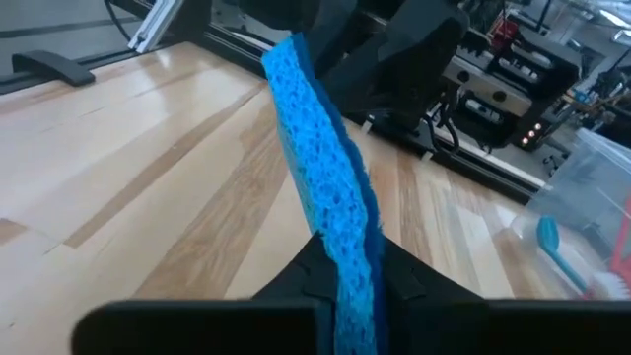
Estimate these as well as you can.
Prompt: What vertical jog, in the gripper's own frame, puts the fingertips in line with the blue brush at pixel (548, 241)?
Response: Moving 14.7 centimeters down aligns it.

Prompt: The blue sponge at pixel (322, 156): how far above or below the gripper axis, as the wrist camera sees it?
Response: Roughly 3.1 centimeters up.

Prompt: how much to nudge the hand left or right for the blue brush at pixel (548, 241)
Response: From here, 26.9 centimeters right.

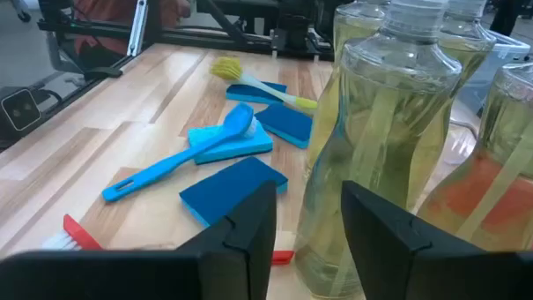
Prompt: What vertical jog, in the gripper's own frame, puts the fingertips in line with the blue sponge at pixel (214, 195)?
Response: Moving 9.8 centimeters down aligns it.

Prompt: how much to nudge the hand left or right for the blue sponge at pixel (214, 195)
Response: From here, 8.0 centimeters left.

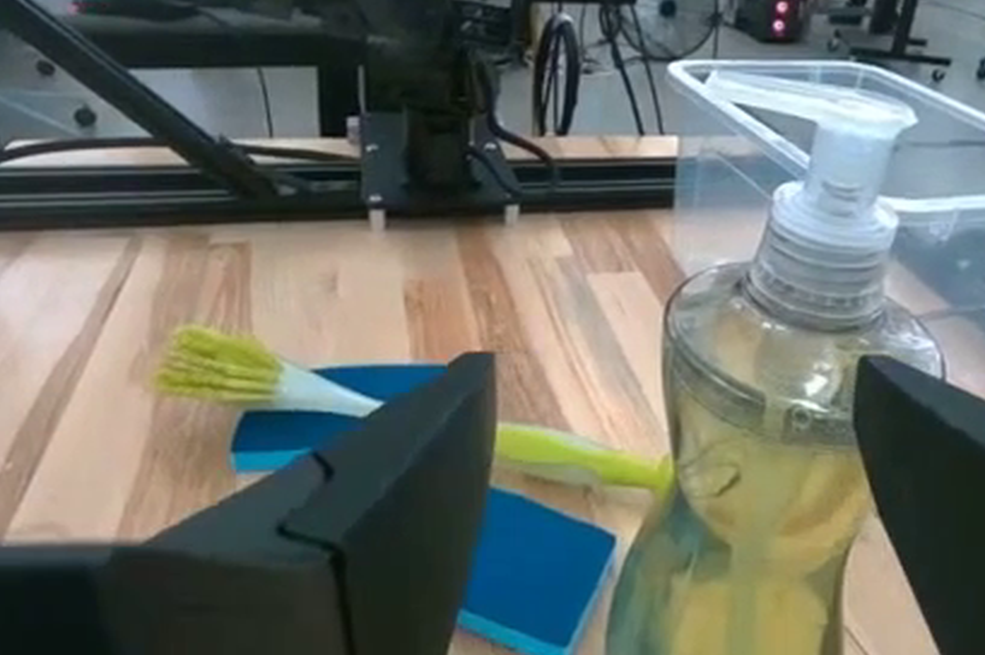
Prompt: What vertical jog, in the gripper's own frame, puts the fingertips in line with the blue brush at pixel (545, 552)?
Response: Moving 18.4 centimeters down aligns it.

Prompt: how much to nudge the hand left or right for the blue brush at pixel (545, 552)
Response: From here, 3.5 centimeters left.

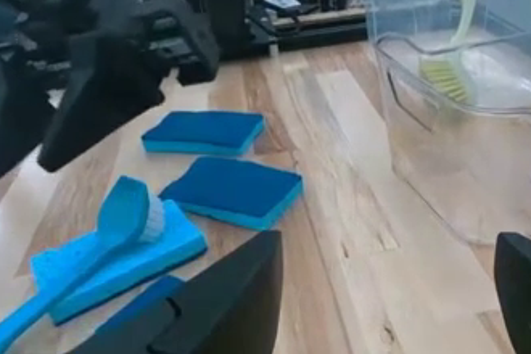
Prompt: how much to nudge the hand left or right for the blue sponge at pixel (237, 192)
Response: From here, 9.1 centimeters left.

